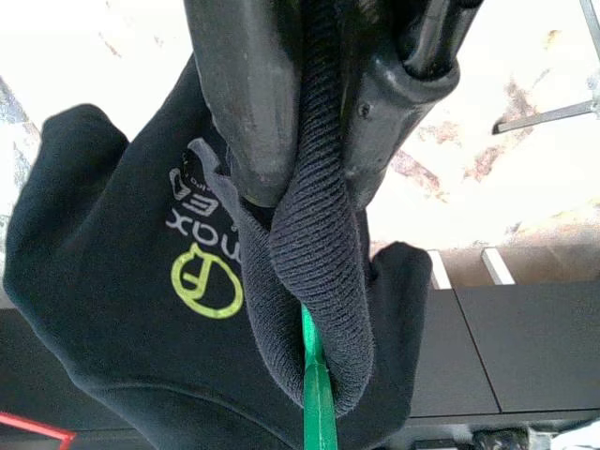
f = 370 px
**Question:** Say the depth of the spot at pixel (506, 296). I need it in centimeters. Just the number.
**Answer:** 93.5

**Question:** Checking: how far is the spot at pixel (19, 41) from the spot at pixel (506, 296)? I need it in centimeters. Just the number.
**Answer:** 119.7

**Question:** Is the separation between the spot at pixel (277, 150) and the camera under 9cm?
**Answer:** Yes

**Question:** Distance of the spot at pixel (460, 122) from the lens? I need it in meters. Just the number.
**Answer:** 0.865

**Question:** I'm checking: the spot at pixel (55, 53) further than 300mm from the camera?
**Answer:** Yes

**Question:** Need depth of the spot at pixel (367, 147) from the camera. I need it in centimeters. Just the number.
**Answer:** 6.4

